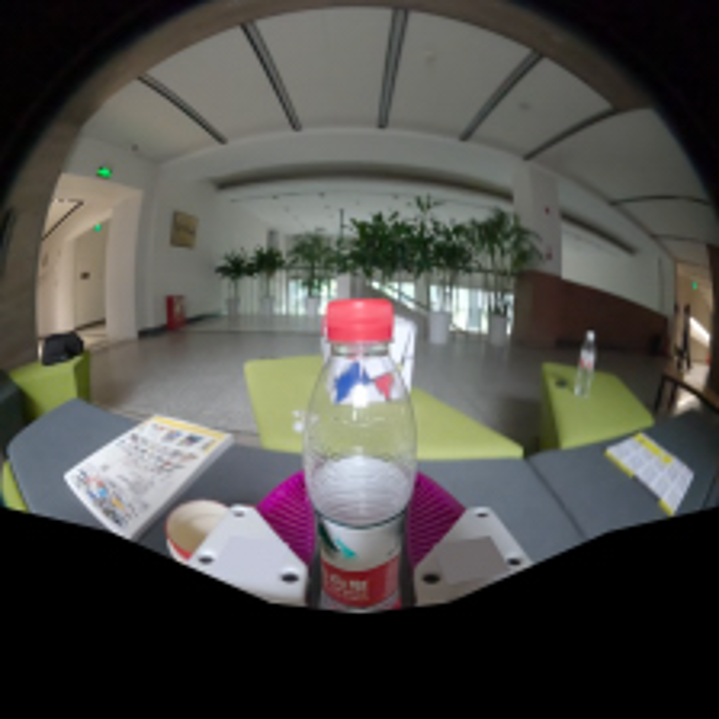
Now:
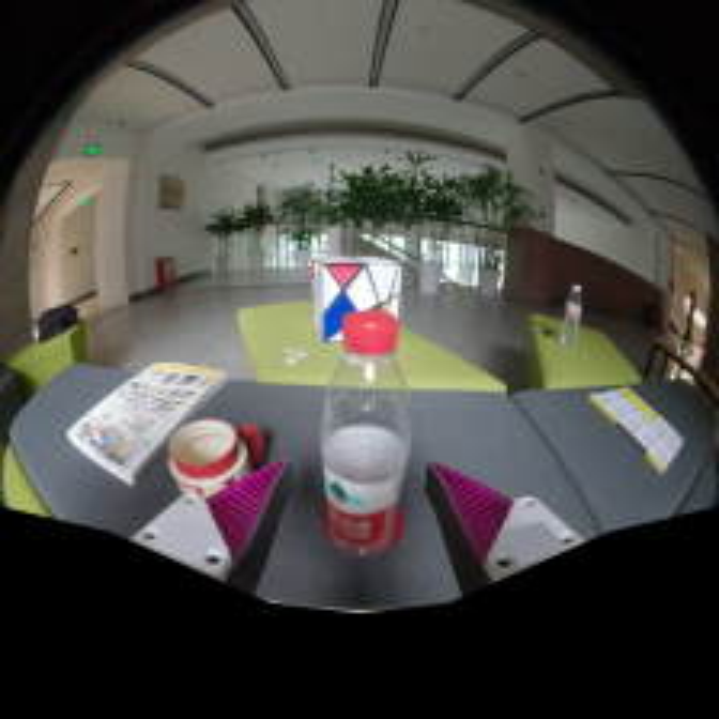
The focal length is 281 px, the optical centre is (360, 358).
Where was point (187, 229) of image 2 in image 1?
[198, 269]
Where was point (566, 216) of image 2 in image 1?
[572, 255]
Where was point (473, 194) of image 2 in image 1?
[481, 239]
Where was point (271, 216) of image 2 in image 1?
[281, 261]
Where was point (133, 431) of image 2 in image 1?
[131, 490]
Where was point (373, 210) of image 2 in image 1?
[383, 258]
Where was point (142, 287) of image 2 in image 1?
[151, 323]
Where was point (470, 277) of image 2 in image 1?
[479, 324]
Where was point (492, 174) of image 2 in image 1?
[500, 218]
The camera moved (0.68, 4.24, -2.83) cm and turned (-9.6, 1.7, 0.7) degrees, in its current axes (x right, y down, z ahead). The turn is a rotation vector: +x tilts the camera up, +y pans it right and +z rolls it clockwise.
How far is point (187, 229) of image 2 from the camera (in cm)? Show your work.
In image 1: (198, 269)
Lens distortion: too large to triangulate
Depth by eye ≈ 446.2 cm
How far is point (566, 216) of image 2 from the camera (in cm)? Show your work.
In image 1: (572, 255)
Lens distortion: too large to triangulate
Depth by eye ≈ 518.1 cm
